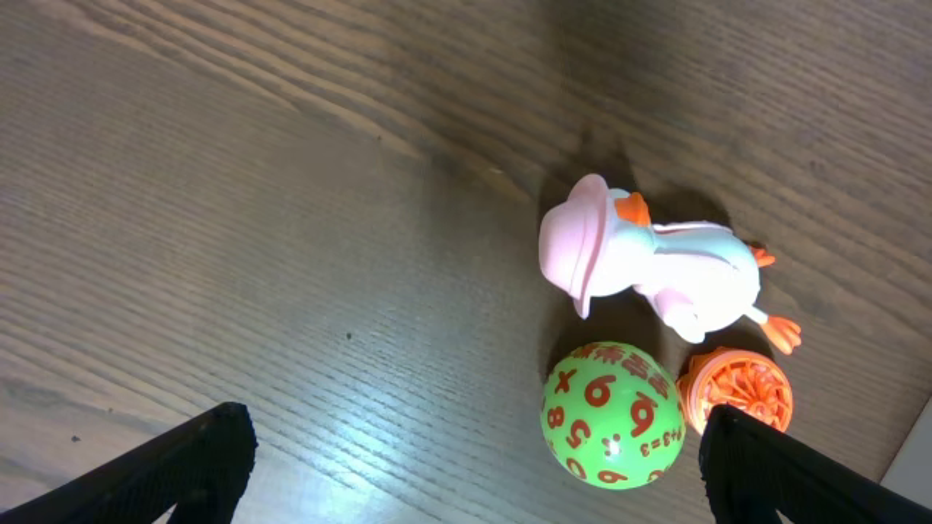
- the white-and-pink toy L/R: right
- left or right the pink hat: right
